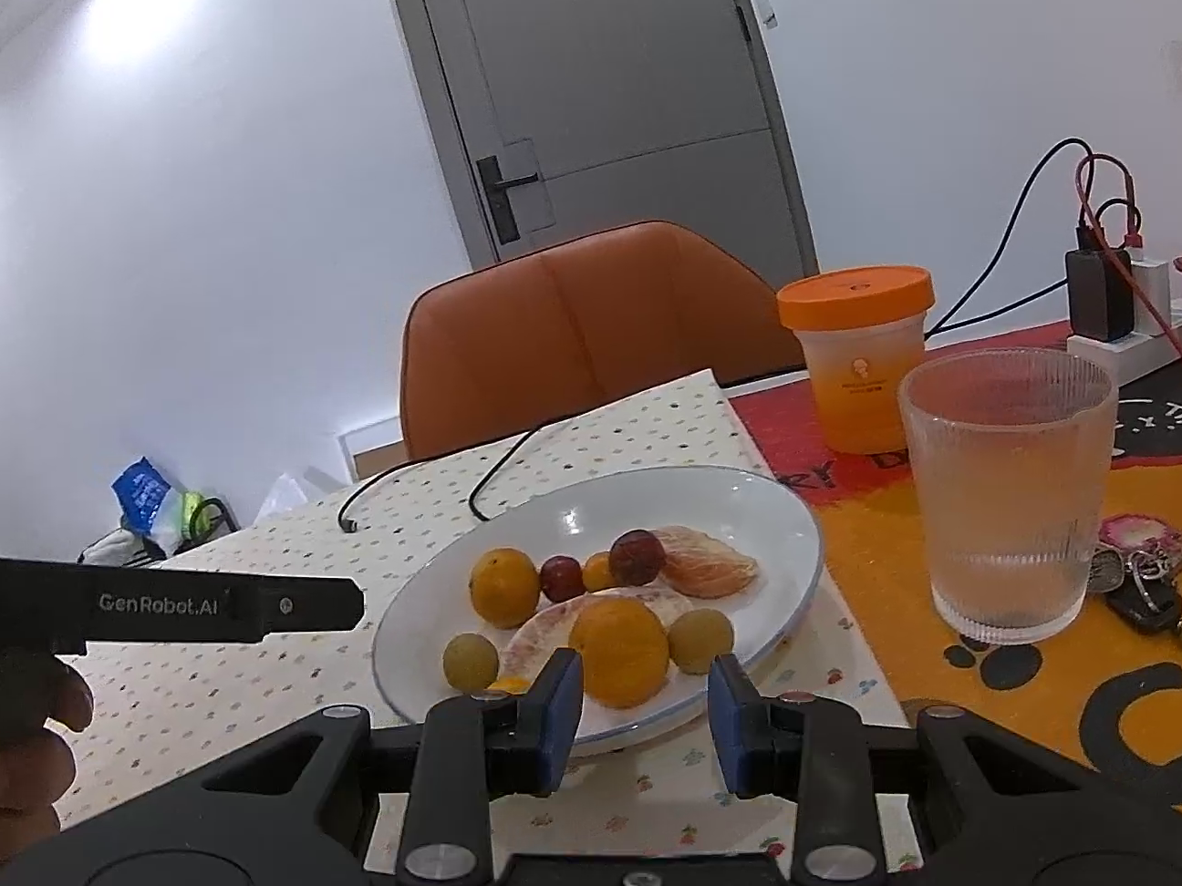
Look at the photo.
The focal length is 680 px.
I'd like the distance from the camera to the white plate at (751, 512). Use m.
0.322m

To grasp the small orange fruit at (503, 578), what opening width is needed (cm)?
3.4cm

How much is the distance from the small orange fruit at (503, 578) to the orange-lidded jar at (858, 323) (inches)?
9.4in

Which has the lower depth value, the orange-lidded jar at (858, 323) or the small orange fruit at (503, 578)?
the small orange fruit

